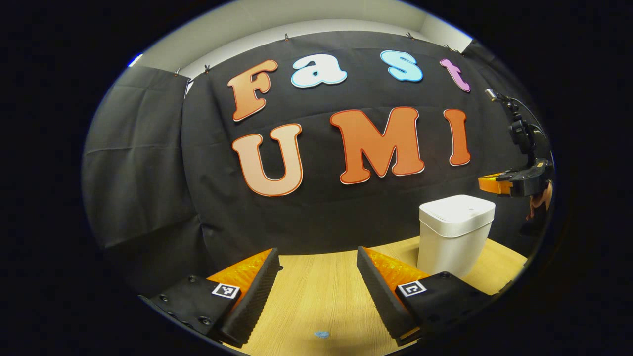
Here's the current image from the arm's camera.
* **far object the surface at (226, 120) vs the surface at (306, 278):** The surface at (226, 120)
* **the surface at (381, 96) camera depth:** 54 centimetres
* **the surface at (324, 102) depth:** 58 centimetres
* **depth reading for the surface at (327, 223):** 66 centimetres
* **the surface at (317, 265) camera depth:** 60 centimetres
